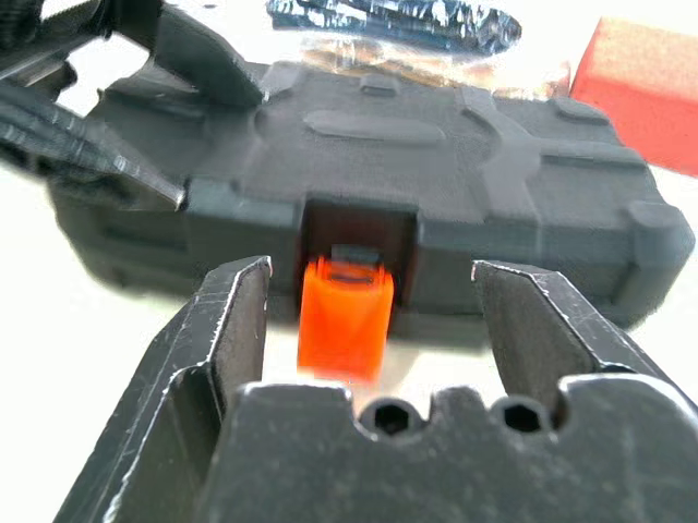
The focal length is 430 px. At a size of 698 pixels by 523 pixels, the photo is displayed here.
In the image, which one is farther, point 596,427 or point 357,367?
point 357,367

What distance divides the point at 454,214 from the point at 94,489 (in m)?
0.116

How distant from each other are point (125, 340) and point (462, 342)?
131 mm

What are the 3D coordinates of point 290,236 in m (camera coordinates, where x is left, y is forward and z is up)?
(0.017, 0.136, 0.006)

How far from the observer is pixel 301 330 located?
0.142 metres

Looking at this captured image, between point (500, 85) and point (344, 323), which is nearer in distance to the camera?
point (344, 323)

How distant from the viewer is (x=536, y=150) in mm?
172

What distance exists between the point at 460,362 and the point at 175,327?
127 millimetres

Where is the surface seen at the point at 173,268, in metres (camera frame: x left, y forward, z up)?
(0.061, 0.153, -0.004)

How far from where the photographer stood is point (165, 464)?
58mm

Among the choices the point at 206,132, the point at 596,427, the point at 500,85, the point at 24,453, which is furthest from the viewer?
the point at 500,85

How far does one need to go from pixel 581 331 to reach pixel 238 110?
0.530 ft

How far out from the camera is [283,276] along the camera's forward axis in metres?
0.147

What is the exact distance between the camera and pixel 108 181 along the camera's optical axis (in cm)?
13.0

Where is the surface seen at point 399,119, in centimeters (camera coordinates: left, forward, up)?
(-2.4, 18.9, 6.0)

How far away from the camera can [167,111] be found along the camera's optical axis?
0.575 ft

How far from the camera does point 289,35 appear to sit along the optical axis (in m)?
0.383

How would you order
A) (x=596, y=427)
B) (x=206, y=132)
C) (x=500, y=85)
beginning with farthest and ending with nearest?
1. (x=500, y=85)
2. (x=206, y=132)
3. (x=596, y=427)

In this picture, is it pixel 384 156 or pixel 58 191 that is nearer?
pixel 58 191

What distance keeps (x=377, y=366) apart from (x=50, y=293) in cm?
14.4

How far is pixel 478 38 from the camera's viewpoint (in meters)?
0.354

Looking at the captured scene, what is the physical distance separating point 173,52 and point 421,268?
5.24 inches

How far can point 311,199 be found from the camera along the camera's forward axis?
0.141 m
